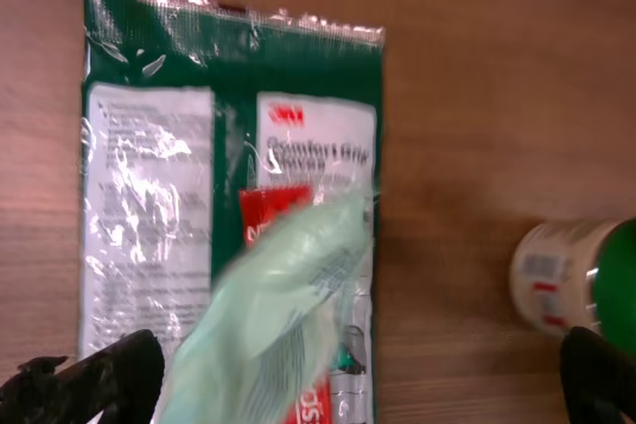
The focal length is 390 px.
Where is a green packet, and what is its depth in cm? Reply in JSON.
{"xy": [233, 105], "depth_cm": 18.2}
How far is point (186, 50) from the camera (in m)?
0.181
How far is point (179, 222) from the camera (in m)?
0.171
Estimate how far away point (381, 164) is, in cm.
20.9
